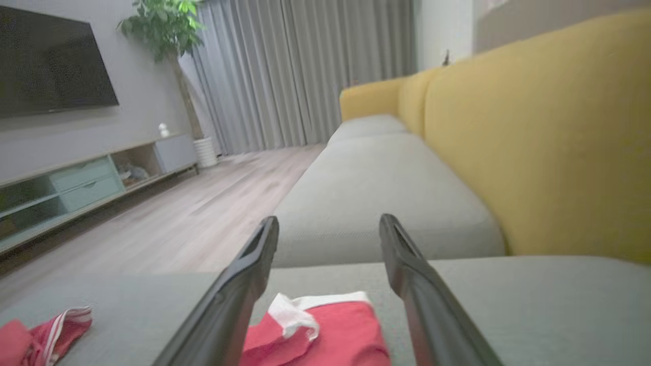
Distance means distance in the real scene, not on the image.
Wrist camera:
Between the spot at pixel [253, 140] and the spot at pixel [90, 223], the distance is 7.5 feet.
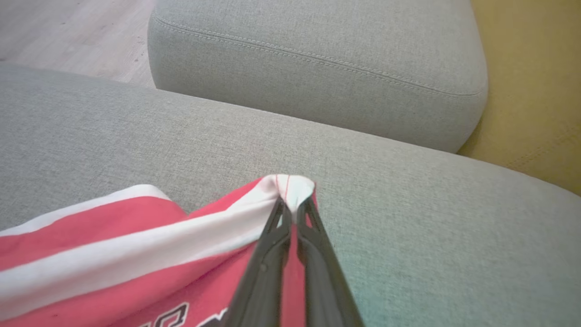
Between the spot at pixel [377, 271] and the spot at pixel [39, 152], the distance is 0.9 feet.
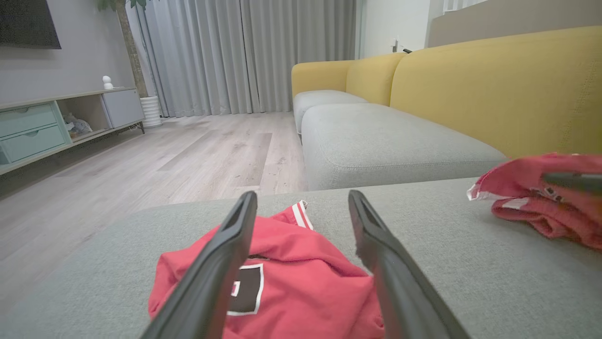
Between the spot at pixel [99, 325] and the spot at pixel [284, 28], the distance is 12.0 feet.
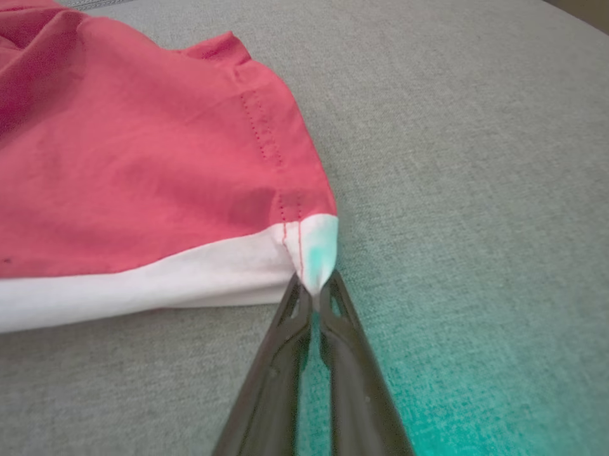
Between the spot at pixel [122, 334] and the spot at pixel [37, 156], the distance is 0.3 feet.
